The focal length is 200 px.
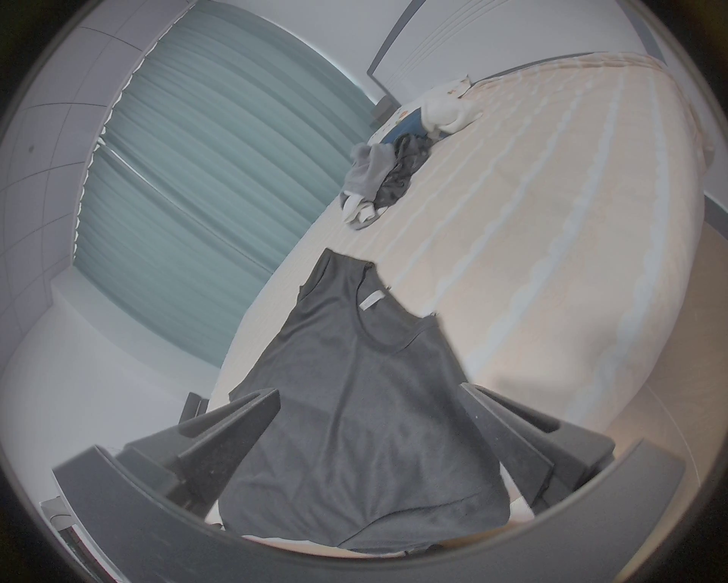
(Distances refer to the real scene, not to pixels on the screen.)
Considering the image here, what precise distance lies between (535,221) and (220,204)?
1.957 m

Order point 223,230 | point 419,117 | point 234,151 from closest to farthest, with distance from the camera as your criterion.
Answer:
point 419,117, point 234,151, point 223,230

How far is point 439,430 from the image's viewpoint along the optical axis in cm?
11.6

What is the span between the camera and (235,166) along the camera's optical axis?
1.245 meters

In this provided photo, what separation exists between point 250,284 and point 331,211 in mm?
1273

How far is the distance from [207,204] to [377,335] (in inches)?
75.24

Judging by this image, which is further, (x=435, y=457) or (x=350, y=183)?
(x=350, y=183)

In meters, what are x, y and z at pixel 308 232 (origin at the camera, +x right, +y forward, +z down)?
(-0.364, 1.254, -0.391)

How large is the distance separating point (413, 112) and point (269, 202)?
1431 millimetres

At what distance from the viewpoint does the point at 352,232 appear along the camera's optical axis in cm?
50.5

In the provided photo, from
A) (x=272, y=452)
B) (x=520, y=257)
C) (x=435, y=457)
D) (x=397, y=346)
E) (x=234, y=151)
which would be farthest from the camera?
(x=234, y=151)

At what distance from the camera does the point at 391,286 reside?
0.857 ft

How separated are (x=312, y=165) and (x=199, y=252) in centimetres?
130.9

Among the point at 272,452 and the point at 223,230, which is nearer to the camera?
the point at 272,452

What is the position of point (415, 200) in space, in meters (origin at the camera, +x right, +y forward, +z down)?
(0.099, 0.346, -0.172)

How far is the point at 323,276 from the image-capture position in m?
0.408

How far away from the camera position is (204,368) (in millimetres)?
2072

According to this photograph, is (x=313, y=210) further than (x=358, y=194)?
Yes

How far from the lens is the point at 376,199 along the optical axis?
0.410 metres

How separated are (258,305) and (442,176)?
1222mm

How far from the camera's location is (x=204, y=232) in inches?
56.35

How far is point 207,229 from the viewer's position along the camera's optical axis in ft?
4.688

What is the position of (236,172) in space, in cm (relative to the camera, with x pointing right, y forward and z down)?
(-102.6, 127.0, -96.3)
